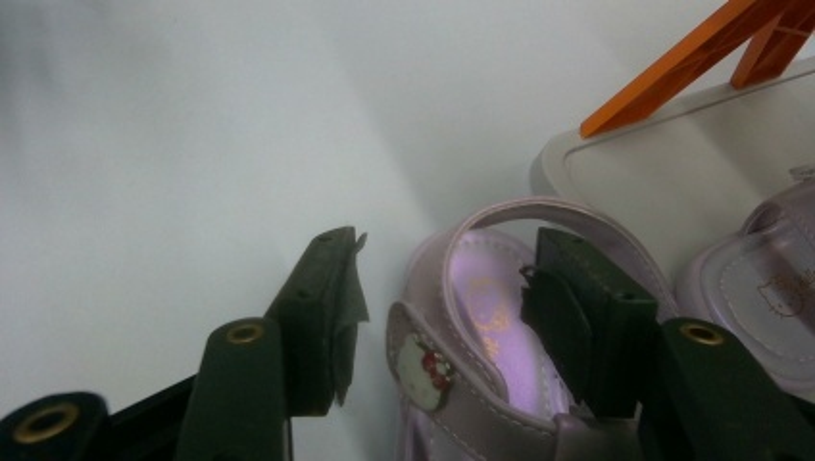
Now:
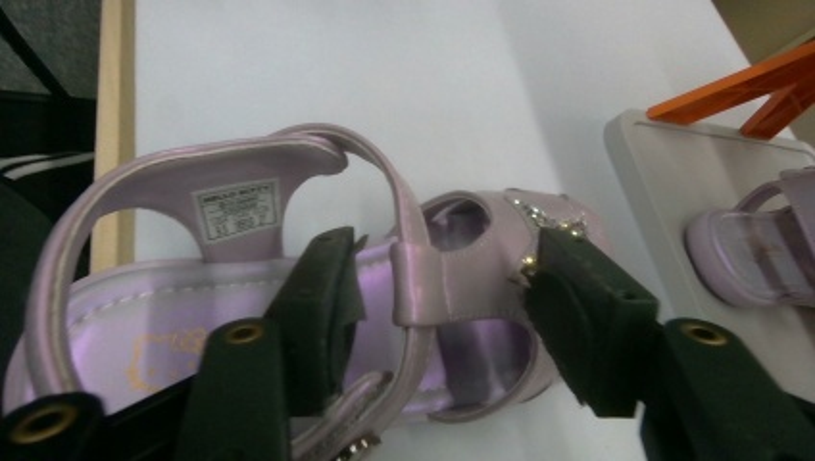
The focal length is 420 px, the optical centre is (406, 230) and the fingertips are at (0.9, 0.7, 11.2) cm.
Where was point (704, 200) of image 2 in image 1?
[703, 221]
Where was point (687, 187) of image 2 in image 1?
[672, 210]
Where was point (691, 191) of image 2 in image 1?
[679, 213]
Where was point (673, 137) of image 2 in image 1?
[630, 142]
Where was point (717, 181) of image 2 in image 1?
[714, 175]
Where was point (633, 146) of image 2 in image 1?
[569, 193]
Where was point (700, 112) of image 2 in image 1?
[657, 99]
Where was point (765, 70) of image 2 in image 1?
[721, 25]
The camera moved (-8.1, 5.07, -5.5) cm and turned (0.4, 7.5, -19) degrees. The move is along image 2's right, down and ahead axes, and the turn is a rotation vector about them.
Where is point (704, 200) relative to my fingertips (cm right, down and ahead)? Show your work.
In image 1: (703, 221)
Lens distortion: small
With the camera's turn undone = (703, 221) rotated by (-0.4, -7.5, 19) degrees = (616, 306)
Disparity in y = 306 − 200 = 106 px
Pixels from centre = 306 − 230 = 76 px
Depth = (focal length × move down − pixels from centre × move ahead) / disparity = (420 × 5.07 − 76 × (-5.5)) / 106 = (2129.4 − (-418)) / 106 = 2547.4 / 106 = 24.0 cm
Right of the camera ≈ 17.2 cm
Down from the camera ≈ -1.7 cm
From the fingertips = (right, down, depth) − fingertips = (17.2, -1.7, 24.0) − (0.9, 0.7, 11.2) = (16.3, -2.4, 12.8) cm
Between the fingers? no
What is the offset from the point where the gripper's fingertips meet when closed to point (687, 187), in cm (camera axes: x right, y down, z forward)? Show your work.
In image 1: (672, 210)
Lens distortion: small
With the camera's turn undone = (672, 210) rotated by (-0.4, -7.5, 19) degrees = (594, 287)
Disparity in y = 287 − 187 = 100 px
Pixels from centre = 287 − 230 = 57 px
Depth = (focal length × move down − pixels from centre × move ahead) / disparity = (420 × 5.07 − 57 × (-5.5)) / 100 = (2129.4 − (-313.5)) / 100 = 2442.9 / 100 = 24.4 cm
Right of the camera ≈ 16.5 cm
Down from the camera ≈ -2.5 cm
From the fingertips = (right, down, depth) − fingertips = (16.5, -2.5, 24.4) − (0.9, 0.7, 11.2) = (15.6, -3.2, 13.2) cm
Between the fingers? no
